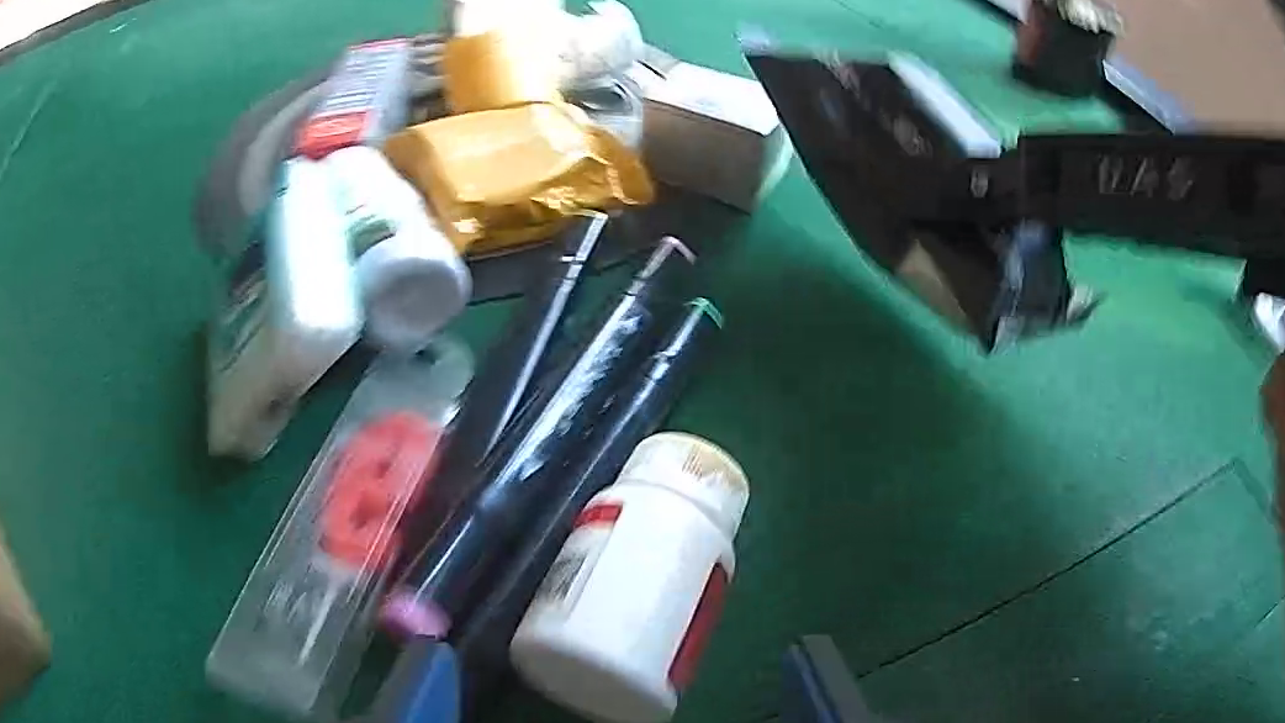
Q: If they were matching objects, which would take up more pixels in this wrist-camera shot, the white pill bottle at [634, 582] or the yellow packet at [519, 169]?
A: the white pill bottle
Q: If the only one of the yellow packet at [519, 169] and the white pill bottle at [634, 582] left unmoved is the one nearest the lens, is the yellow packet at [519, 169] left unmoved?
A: no
